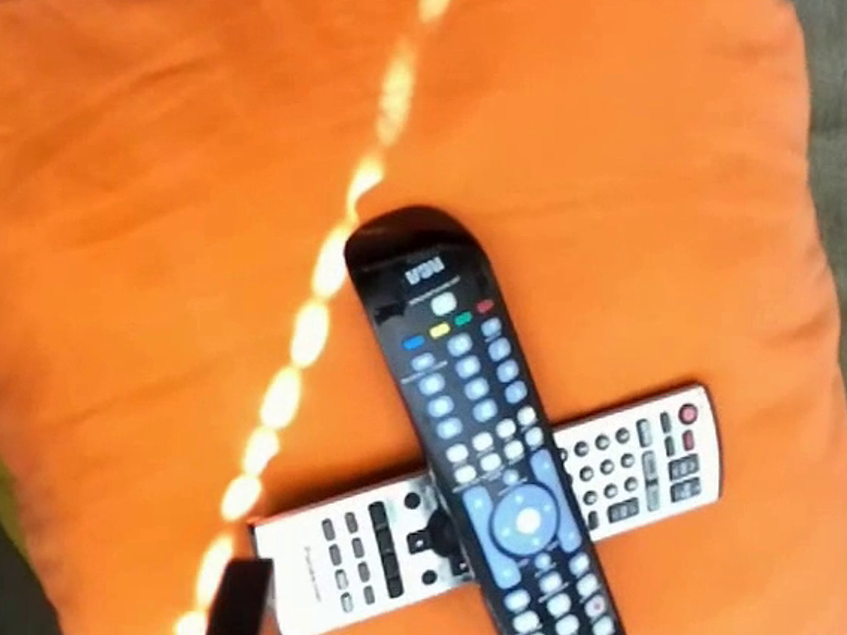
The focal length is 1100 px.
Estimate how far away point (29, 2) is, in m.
0.40
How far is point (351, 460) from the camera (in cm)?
41.4
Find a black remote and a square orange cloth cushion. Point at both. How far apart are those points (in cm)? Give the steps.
Black remote: at (413, 254), depth: about 37.0 cm
Square orange cloth cushion: at (513, 64), depth: about 38.2 cm
Difference in the image plane: about 7.7 cm
Depth difference = 38.2 - 37.0 = 1.2 cm
Straight-line distance = sqrt(difference in the image plane^2 + depth difference^2) = sqrt(7.7^2 + 1.2^2) = 7.8 cm
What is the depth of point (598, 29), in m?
0.39
